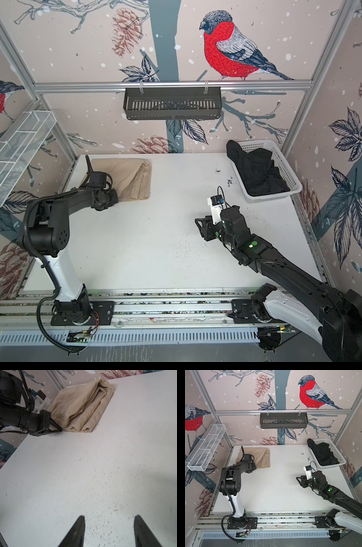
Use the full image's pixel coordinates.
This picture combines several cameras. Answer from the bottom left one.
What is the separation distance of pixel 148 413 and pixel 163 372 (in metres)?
0.202

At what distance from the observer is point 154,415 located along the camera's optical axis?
0.959 feet

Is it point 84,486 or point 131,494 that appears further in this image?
point 84,486

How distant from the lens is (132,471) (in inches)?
9.85

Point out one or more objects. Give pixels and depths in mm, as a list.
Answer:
- beige shorts (82, 405): 454 mm

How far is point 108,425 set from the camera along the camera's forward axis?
0.375m

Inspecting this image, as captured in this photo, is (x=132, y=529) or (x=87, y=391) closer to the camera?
(x=132, y=529)

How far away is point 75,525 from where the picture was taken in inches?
3.23

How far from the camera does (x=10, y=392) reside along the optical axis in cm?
33.8

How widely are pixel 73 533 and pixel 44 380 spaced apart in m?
0.853

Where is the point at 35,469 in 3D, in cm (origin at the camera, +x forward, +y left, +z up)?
(46.2, 19.4, -4.0)

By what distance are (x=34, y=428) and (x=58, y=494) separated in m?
0.225

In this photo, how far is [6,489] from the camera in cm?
49.5

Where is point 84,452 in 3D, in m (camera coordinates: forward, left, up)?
(0.371, 0.010, 0.018)

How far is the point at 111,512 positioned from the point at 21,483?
37.6 centimetres

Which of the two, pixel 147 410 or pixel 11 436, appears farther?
pixel 11 436

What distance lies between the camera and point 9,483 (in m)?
0.506

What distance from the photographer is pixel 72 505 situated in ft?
0.982
